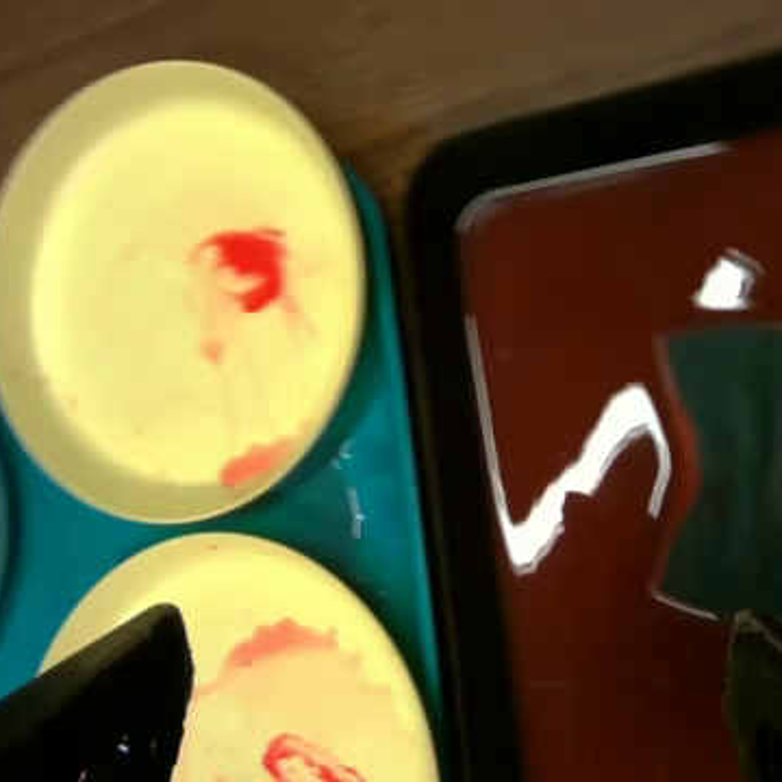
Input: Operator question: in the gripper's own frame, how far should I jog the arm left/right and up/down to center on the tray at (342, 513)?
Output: Left: 46 millimetres and down: 91 millimetres.
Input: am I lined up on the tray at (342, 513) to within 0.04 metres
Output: No.
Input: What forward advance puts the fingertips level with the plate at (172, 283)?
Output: 224 millimetres.
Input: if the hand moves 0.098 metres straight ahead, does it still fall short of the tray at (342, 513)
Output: Yes.
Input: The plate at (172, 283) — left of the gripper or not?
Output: Yes.
